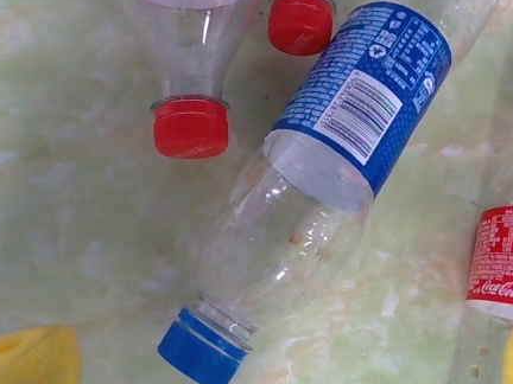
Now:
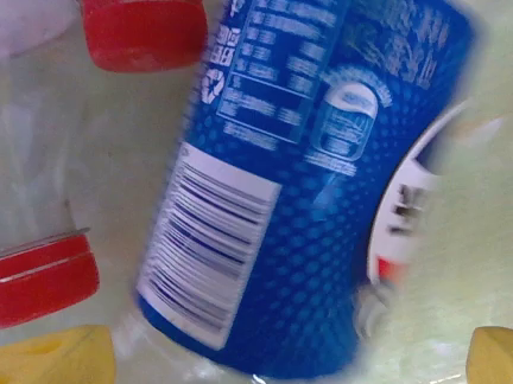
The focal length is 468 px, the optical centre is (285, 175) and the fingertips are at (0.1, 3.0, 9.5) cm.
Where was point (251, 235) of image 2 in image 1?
[388, 120]
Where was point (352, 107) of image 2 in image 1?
[427, 87]
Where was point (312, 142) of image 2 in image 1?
[417, 93]
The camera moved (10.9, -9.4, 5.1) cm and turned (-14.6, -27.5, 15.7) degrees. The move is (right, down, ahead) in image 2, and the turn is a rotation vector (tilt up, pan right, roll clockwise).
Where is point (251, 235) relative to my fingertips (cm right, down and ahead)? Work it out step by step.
In image 1: (388, 120)
Lens distortion: small
With the camera's turn undone = (388, 120) rotated by (14.6, 27.5, -15.7) degrees = (649, -118)
Disparity in x = 649 − 251 = 398 px
Pixels from centre = 649 − 285 = 364 px
Depth = (focal length × move right − pixels from centre × move ahead) / disparity = (468 × 10.9 − 364 × 5.1) / 398 = (5101.2 − 1856.4) / 398 = 3244.8 / 398 = 8.2 cm
Right of the camera = (x − centre x) × depth / focal length = (251 − 285) × 8.2 / 468 = -0.6 cm
Down from the camera = (y − centre y) × depth / focal length = (235 − 175) × 8.2 / 468 = 1.1 cm
Offset = (right, down, depth) − fingertips = (-0.6, 1.1, 8.2) − (0.1, 3.0, 9.5) = (-0.7, -1.9, -1.3) cm
Would closing now pinch that exact spot? no
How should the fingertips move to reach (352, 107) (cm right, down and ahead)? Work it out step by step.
In image 1: (427, 87)
Lens distortion: small
With the camera's turn undone = (427, 87) rotated by (14.6, 27.5, -15.7) degrees = (711, -197)
Disparity in x = 711 − 352 = 359 px
Pixels from centre = 711 − 285 = 426 px
Depth = (focal length × move right − pixels from centre × move ahead) / disparity = (468 × 10.9 − 426 × 5.1) / 359 = (5101.2 − 2172.6) / 359 = 2928.6 / 359 = 8.2 cm
Right of the camera = (x − centre x) × depth / focal length = (352 − 285) × 8.2 / 468 = 1.2 cm
Down from the camera = (y − centre y) × depth / focal length = (107 − 175) × 8.2 / 468 = -1.2 cm
Offset = (right, down, depth) − fingertips = (1.2, -1.2, 8.2) − (0.1, 3.0, 9.5) = (1.1, -4.2, -1.3) cm
Would closing now pinch that exact spot? no
